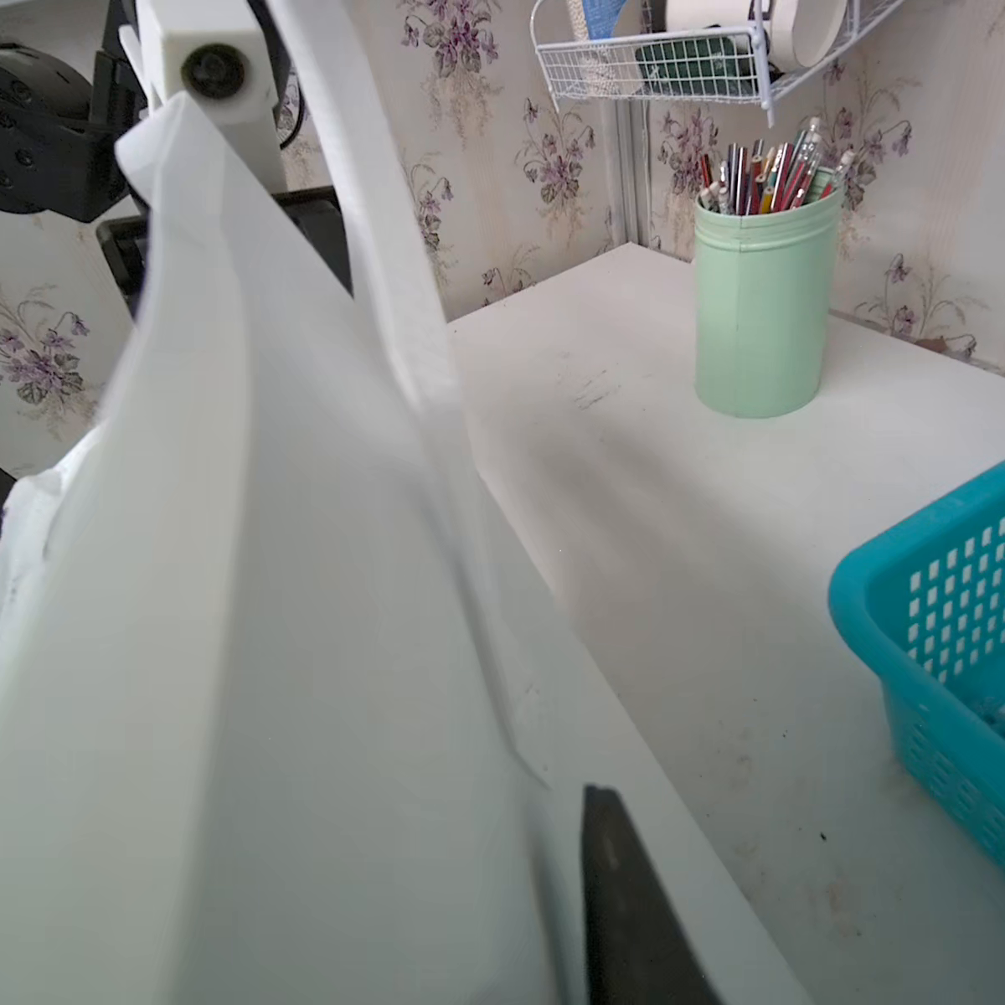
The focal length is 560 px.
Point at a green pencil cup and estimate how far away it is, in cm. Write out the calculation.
Location: (765, 260)
Opposite edges: (767, 214), (767, 416)
Span in the image = 416 - 214 = 202 px
Physical span ≈ 14.9 cm
Depth = focal length × physical span / span in the image = 560 × 14.9 / 202 = 41.3 cm
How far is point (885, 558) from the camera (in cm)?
23.1
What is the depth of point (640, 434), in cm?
49.7
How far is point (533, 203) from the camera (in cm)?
78.3
